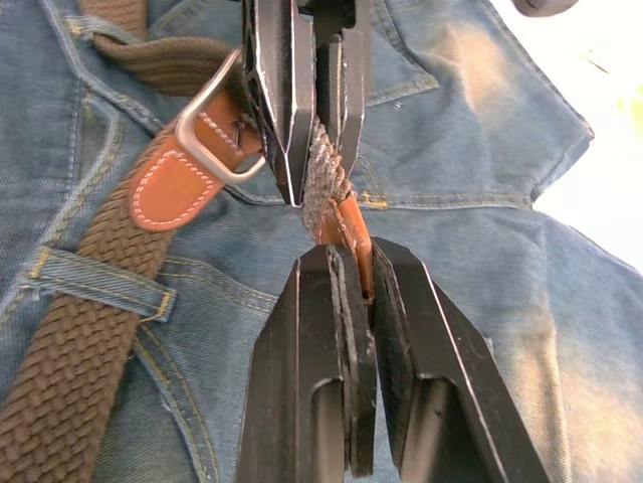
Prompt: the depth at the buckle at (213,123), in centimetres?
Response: About 13.4 centimetres.

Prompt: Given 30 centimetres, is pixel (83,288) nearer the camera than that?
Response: Yes.

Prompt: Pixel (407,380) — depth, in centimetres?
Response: About 6.1 centimetres.

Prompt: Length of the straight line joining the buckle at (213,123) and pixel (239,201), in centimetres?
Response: About 8.0 centimetres.

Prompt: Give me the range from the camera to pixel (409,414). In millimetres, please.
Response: About 63 millimetres.

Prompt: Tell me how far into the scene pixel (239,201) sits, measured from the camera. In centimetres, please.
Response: About 21.2 centimetres.

